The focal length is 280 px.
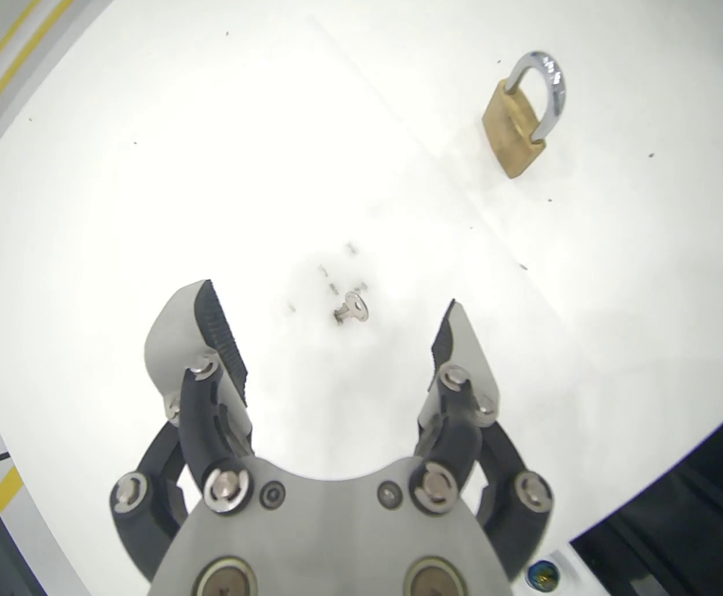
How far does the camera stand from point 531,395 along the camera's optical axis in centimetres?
17.2

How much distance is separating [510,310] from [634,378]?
86 millimetres

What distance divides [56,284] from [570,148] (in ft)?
1.367

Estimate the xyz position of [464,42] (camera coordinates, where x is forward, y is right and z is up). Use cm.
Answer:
(18.4, 7.1, 17.5)

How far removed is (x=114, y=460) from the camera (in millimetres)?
200

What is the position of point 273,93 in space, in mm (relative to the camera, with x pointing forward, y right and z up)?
(196, -65, 152)

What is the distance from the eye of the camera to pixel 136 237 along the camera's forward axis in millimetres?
205

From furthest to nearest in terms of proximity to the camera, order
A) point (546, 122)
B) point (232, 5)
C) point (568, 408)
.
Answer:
point (232, 5), point (568, 408), point (546, 122)

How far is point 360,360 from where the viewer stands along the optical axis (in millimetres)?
182

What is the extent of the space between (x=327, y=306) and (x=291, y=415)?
80mm

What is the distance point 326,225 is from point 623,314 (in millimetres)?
194

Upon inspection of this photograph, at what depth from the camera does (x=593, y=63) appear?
0.575ft

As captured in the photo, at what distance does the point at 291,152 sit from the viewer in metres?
0.193

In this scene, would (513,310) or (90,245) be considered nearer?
(513,310)

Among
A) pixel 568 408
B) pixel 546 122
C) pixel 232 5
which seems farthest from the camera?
pixel 232 5

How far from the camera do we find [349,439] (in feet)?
0.595

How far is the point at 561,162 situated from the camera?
17.5 centimetres

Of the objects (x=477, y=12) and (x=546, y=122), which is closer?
(x=546, y=122)

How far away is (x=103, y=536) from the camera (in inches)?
7.80

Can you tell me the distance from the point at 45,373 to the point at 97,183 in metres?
0.180

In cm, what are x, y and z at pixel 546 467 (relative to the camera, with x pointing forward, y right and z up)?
(17.1, 11.6, -10.6)

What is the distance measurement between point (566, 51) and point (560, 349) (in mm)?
197
